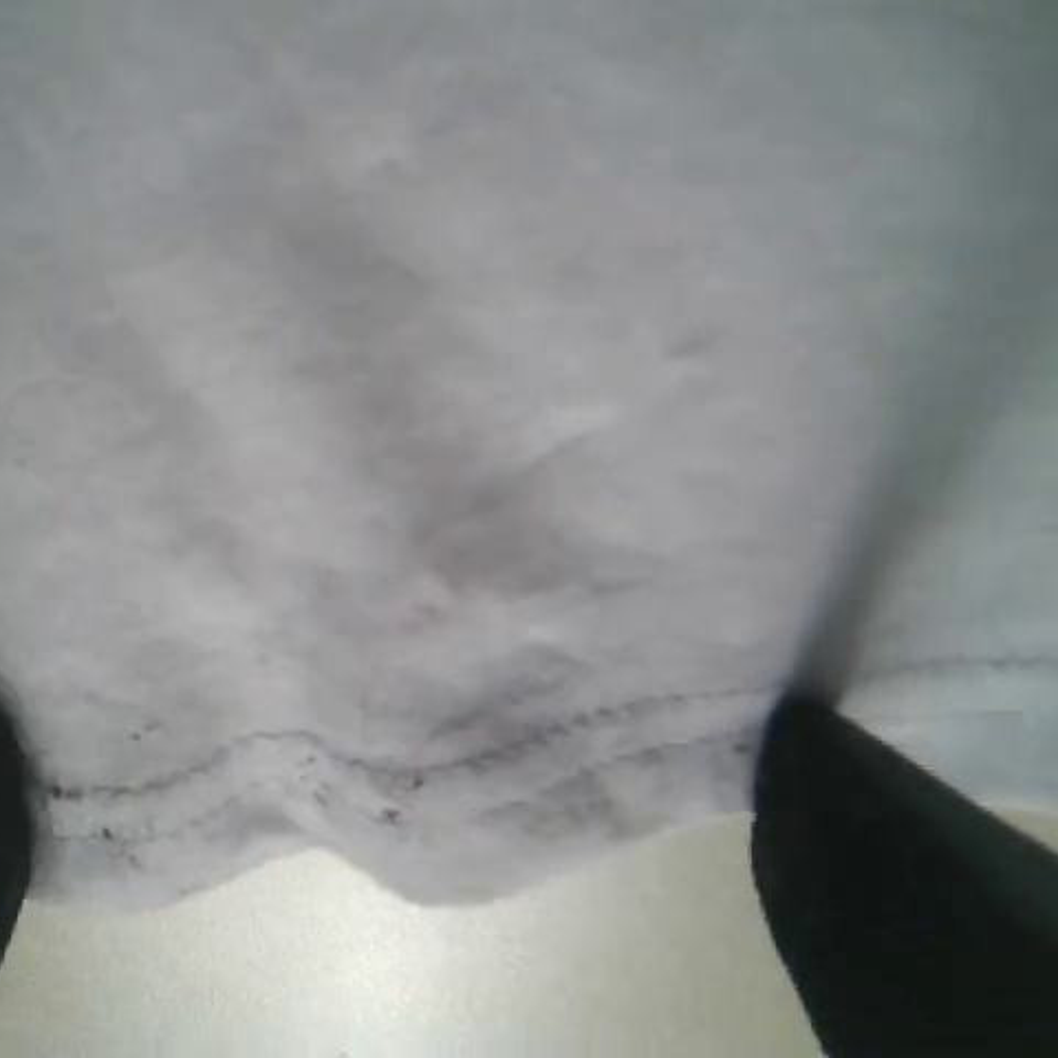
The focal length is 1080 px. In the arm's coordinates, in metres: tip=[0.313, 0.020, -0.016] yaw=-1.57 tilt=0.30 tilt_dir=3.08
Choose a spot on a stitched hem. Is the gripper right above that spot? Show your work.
Stitched hem: at (389, 794)
Where the gripper would land: (398, 791)
Error right in the image ≈ -0.001 m
Error up in the image ≈ 0.001 m
Image right, in the arm's axes = (cos(yaw), sin(yaw)) = (cos(-1.57), sin(-1.57)) = (0.001, -1.000)
Image up, in the arm's axes = (-sin(yaw), cos(yaw)) = (1.000, 0.001)
Move = error right · image right + error up · image up = -0.001 · (0.001, -1.000) + 0.001 · (1.000, 0.001) = (0.001, 0.001) m
Goal = tip + move = (0.313, 0.020) + (0.001, 0.001) = (0.314, 0.021) m
Length of the move = √(0.001² + 0.001²) = 0.001 m
Lined up (within 0.02 m)? 0.001 < 0.02, so yes
